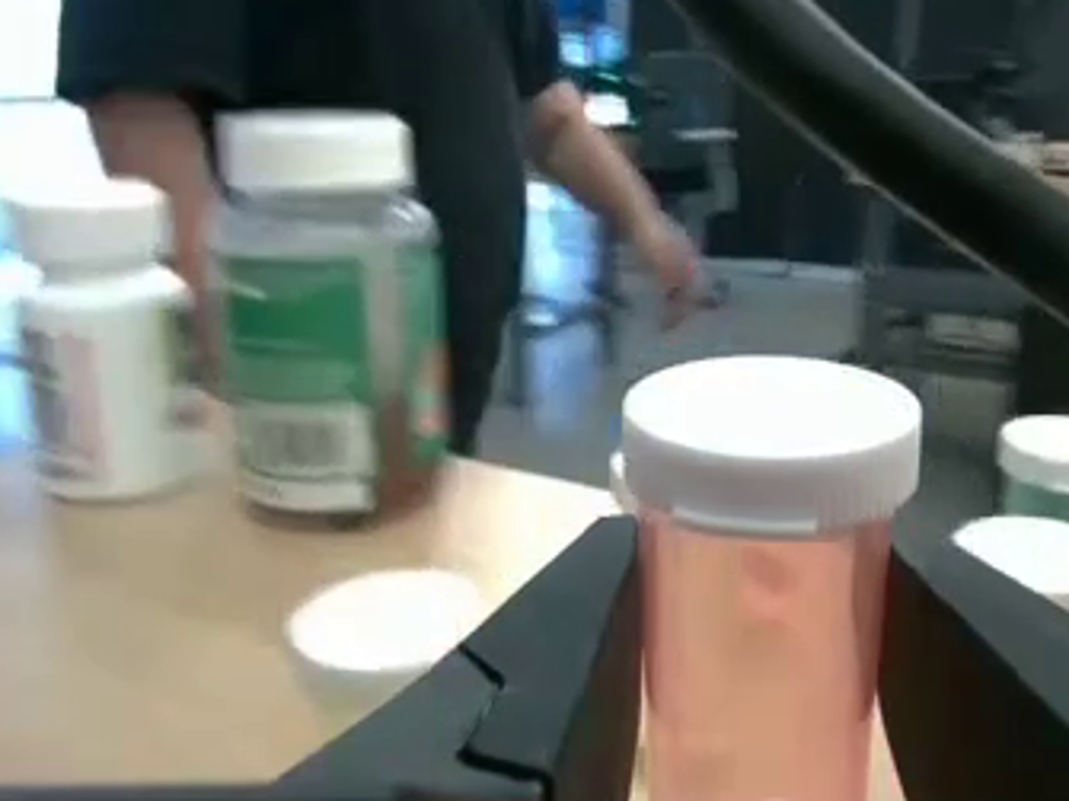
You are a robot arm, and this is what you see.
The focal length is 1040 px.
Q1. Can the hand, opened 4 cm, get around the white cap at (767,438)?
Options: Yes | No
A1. Yes

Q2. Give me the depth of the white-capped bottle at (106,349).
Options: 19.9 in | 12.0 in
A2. 12.0 in

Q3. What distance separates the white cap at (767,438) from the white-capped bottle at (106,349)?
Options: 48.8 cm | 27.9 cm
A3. 27.9 cm

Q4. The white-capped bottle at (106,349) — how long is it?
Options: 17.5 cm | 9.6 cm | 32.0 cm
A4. 9.6 cm

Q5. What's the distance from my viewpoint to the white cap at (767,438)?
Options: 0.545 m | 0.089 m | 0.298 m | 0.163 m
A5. 0.089 m

